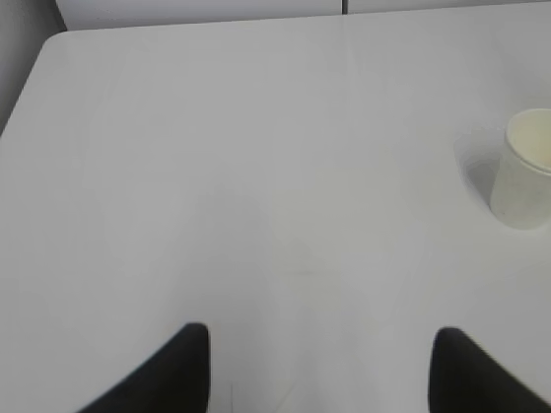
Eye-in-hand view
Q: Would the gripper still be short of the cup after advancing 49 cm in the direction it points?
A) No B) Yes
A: A)
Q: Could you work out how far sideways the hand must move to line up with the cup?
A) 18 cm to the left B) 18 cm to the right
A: B)
